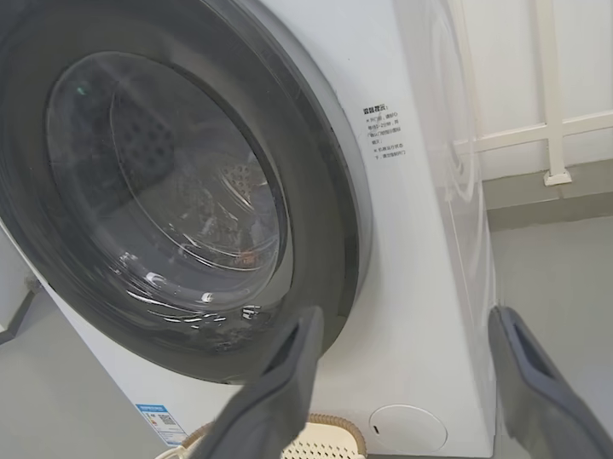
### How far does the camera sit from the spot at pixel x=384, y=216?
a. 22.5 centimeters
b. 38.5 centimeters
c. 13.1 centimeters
b

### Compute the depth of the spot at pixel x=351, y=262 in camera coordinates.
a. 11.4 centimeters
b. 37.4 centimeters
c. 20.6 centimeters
b

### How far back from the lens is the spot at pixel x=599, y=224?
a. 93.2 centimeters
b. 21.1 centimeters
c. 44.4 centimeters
a

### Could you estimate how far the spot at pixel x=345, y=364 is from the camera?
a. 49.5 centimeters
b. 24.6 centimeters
a

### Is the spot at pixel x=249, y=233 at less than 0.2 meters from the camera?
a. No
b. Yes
a

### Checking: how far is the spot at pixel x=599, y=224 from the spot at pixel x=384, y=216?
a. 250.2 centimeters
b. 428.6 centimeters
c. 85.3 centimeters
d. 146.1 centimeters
c

